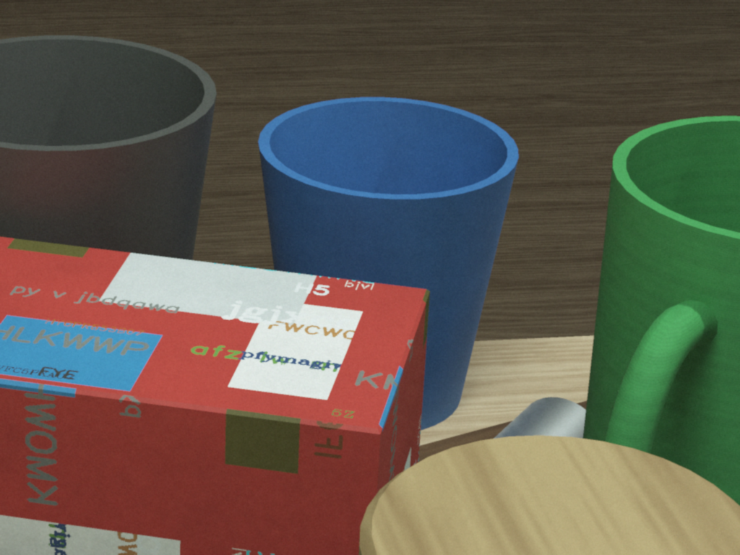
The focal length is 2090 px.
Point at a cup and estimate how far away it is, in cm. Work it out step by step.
Pixel: (394, 226)
Endpoints: (268, 228), (488, 280)
Apparent size = √((488 − 268)² + (280 − 228)²) = 226 px
Real size ≈ 6.2 cm
Depth = focal length × real size / apparent size = 2090 × 6.2 / 226 = 57.3 cm
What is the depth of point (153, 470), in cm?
43.8
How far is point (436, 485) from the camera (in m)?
0.372
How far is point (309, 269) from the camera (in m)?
0.556
